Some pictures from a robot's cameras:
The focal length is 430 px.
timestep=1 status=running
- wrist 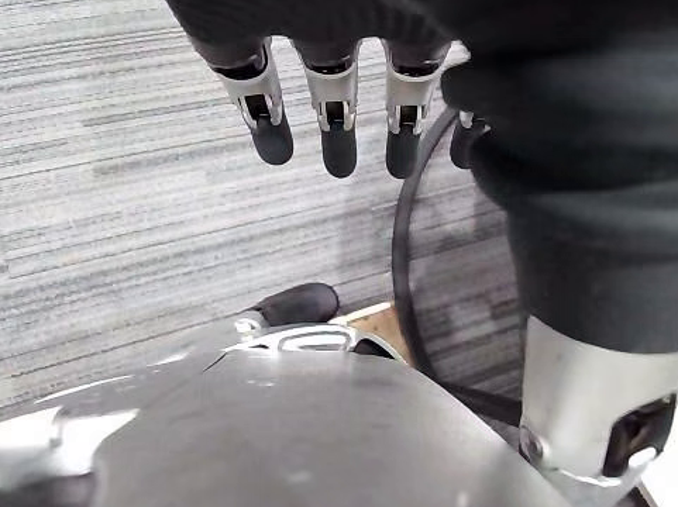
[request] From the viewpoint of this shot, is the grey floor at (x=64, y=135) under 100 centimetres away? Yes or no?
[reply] Yes
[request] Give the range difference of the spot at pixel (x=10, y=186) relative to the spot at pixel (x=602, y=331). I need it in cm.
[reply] 50.5 centimetres
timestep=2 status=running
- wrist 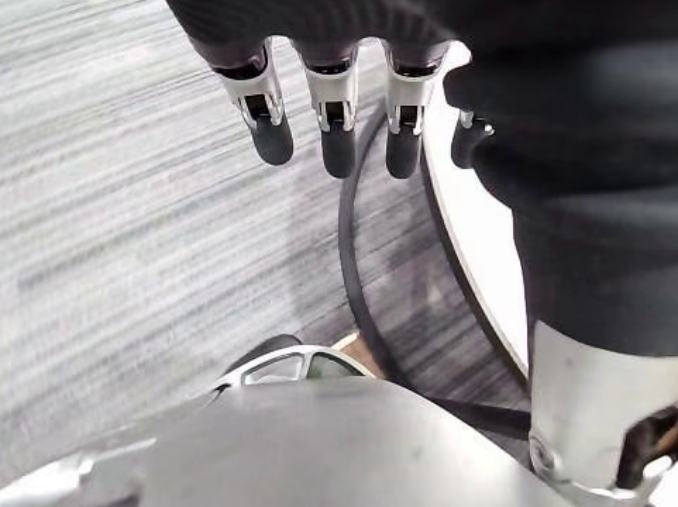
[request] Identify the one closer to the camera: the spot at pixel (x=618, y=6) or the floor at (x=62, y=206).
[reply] The spot at pixel (x=618, y=6)
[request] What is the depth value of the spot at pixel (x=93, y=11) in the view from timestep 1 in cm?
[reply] 61.5 centimetres
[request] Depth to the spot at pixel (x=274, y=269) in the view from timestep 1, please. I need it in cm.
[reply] 58.4 centimetres
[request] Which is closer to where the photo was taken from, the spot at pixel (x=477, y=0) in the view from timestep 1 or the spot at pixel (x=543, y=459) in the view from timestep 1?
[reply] The spot at pixel (x=477, y=0) in the view from timestep 1
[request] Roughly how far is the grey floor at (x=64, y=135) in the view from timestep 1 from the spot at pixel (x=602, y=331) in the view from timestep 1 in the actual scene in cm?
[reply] 66.7 centimetres
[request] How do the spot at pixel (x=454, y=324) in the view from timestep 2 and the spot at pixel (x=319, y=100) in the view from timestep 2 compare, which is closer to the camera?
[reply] The spot at pixel (x=319, y=100) in the view from timestep 2
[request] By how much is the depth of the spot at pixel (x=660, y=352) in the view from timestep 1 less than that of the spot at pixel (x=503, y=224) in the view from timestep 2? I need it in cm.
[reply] 22.1 centimetres
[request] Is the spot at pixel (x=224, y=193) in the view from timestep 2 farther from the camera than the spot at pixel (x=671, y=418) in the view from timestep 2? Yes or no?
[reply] Yes
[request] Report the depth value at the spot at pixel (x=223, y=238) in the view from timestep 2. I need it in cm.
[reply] 60.3 centimetres
